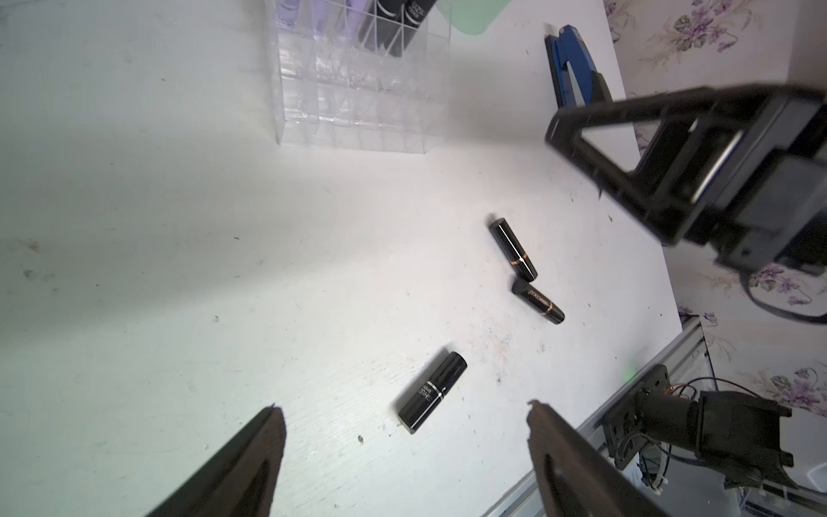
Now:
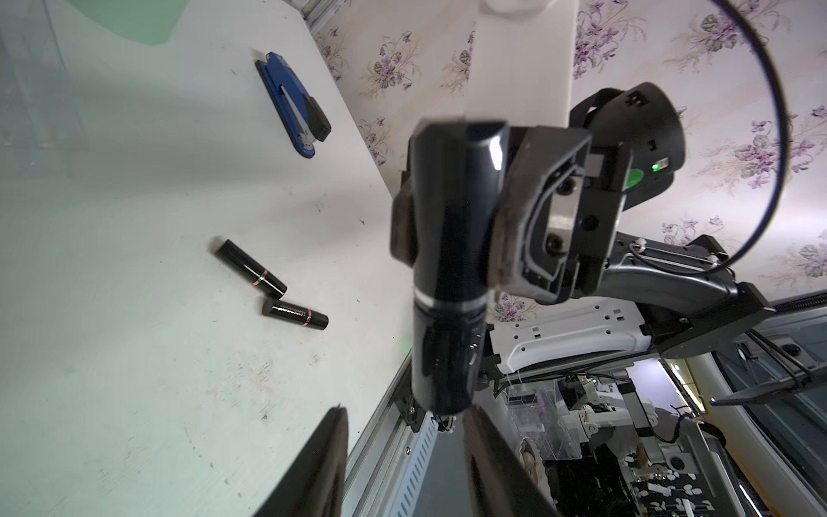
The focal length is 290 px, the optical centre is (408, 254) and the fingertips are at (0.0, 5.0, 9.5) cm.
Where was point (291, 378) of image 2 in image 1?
[522, 357]
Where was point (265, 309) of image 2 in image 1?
[515, 287]
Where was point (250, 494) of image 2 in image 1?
[480, 436]
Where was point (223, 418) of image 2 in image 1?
[474, 367]
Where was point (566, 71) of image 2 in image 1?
out of view
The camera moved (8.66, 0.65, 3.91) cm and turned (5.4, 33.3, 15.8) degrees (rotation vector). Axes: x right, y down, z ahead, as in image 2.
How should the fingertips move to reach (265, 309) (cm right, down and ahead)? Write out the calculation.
In image 1: (515, 287)
Lens distortion: small
Without the rotation = (515, 287) rotated by (-5.4, -33.3, -15.8) degrees = (352, 307)
Parallax in x = 352 - 265 = 87 px
Pixels from centre = 352 - 408 = -56 px
Depth = (focal length * move right - pixels from centre * move ahead) / parallax = (290 * 8.66 - (-56) * 3.91) / 87 = (2511.4 - (-218.96)) / 87 = 2730.36 / 87 = 31.4 cm
Right of the camera ~ -15.4 cm
Down from the camera ~ 5.5 cm
From the fingertips = (right, down, depth) - fingertips = (-15.4, 5.5, 31.4) - (0.0, 5.0, 9.5) = (-15.4, 0.5, 21.9) cm
Between the fingers? no
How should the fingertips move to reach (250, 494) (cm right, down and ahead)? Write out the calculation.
In image 1: (480, 436)
Lens distortion: small
Without the rotation = (480, 436) rotated by (-5.4, -33.3, -15.8) degrees = (362, 468)
Parallax in x = 362 - 250 = 112 px
Pixels from centre = 362 - 408 = -46 px
Depth = (focal length * move right - pixels from centre * move ahead) / parallax = (290 * 8.66 - (-46) * 3.91) / 112 = (2511.4 - (-179.86)) / 112 = 2691.26 / 112 = 24.0 cm
Right of the camera ~ -13.1 cm
Down from the camera ~ 18.6 cm
From the fingertips = (right, down, depth) - fingertips = (-13.1, 18.6, 24.0) - (0.0, 5.0, 9.5) = (-13.1, 13.6, 14.5) cm
Between the fingers? no
